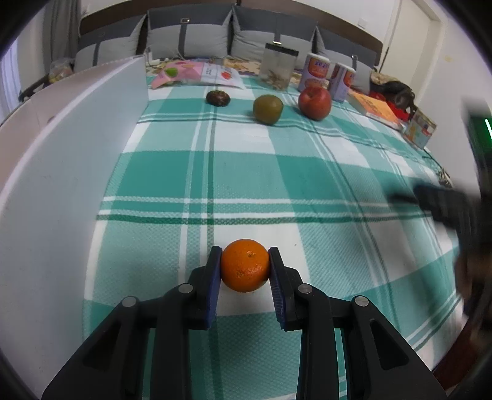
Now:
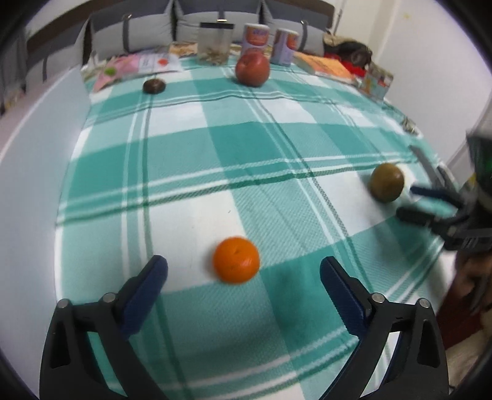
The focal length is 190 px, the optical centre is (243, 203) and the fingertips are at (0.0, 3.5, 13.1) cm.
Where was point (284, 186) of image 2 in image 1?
[343, 228]
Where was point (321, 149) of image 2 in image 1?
[373, 195]
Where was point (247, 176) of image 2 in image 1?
[312, 212]
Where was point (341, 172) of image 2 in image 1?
[388, 220]
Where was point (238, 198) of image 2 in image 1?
[304, 232]
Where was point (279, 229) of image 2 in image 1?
[337, 268]
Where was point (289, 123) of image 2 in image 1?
[347, 165]
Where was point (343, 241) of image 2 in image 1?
[385, 285]
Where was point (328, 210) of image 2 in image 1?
[376, 255]
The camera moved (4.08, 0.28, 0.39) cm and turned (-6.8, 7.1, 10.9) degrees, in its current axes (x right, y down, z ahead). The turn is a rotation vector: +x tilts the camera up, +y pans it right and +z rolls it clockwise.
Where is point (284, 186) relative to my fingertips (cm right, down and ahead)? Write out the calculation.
Match in image 1: (343, 228)
Lens distortion: too large to triangulate
Estimated depth ≈ 18.4 cm
Right of the camera = (x − centre x) × depth / focal length = (284 − 243) × 18.4 / 190 = 4.0 cm
Down from the camera = (y − centre y) × depth / focal length = (186 − 203) × 18.4 / 190 = -1.6 cm
Offset = (right, down, depth) − fingertips = (4.0, -1.6, 18.4) − (0.0, 3.5, 13.1) = (4.0, -5.1, 5.3) cm
Between the fingers? no
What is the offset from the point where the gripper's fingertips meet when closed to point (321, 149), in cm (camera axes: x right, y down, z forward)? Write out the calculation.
Match in image 1: (373, 195)
Lens distortion: too large to triangulate
Estimated depth ≈ 22.7 cm
Right of the camera ≈ 10.2 cm
Down from the camera ≈ -7.0 cm
Offset = (right, down, depth) − fingertips = (10.2, -7.0, 22.7) − (0.0, 3.5, 13.1) = (10.2, -10.5, 9.6) cm
Between the fingers? no
